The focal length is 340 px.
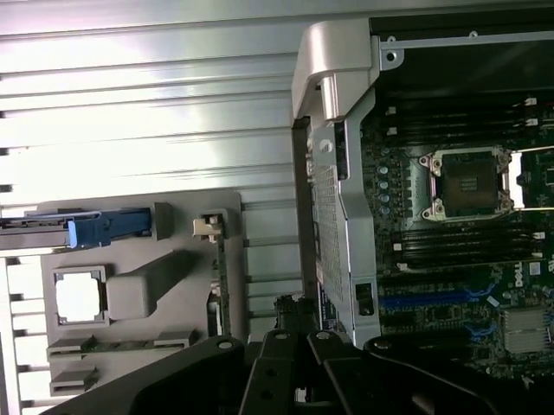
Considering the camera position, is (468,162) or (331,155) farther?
(468,162)

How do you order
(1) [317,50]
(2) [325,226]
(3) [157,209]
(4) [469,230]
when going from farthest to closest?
(4) [469,230] > (3) [157,209] > (2) [325,226] > (1) [317,50]

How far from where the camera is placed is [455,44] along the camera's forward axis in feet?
0.667

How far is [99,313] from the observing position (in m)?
0.351

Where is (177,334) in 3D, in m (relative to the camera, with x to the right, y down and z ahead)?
(-0.104, 0.130, 0.360)

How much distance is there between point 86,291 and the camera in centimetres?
34.9

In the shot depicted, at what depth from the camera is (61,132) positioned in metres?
0.368

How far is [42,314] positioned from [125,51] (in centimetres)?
30.2

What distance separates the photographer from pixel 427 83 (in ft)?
1.004

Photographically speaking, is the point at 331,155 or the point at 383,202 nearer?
the point at 331,155

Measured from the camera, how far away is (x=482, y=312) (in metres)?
0.359

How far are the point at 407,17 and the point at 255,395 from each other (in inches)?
8.52

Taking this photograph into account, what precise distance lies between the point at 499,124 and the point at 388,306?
0.222 meters

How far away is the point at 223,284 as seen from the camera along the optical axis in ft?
0.983

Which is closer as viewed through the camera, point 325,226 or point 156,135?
point 325,226

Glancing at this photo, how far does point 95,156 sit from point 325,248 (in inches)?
10.50

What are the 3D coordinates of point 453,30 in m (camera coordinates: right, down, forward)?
(0.106, -0.108, 0.201)

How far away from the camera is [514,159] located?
34.3 cm

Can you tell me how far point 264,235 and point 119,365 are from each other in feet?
0.693

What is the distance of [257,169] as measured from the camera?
368 millimetres

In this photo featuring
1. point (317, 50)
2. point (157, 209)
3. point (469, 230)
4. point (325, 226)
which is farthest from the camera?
point (469, 230)

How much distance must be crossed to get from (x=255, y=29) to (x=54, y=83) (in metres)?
0.225

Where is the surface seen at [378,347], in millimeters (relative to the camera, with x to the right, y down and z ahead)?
(31, 41, 103)
